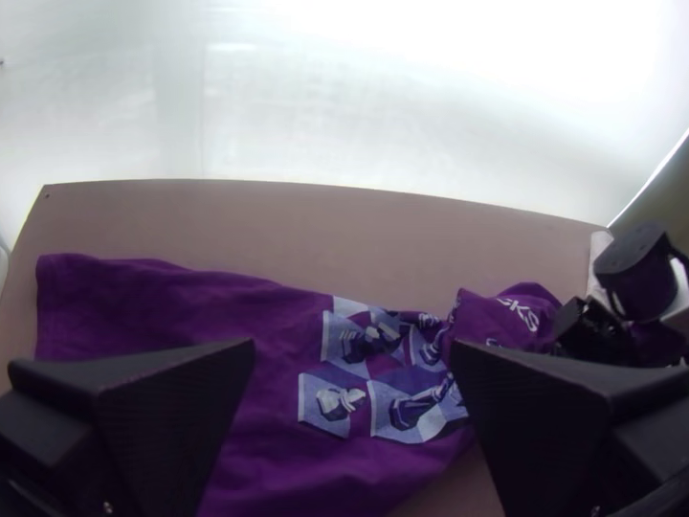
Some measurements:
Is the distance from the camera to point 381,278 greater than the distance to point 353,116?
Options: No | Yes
No
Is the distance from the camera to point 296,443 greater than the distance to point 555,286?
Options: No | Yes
No
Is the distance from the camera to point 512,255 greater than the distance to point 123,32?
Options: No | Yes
Yes
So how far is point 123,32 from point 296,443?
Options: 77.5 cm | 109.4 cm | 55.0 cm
55.0 cm
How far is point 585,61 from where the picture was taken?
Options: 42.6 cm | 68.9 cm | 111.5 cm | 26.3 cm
42.6 cm
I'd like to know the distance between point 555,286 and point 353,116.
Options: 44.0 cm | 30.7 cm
44.0 cm
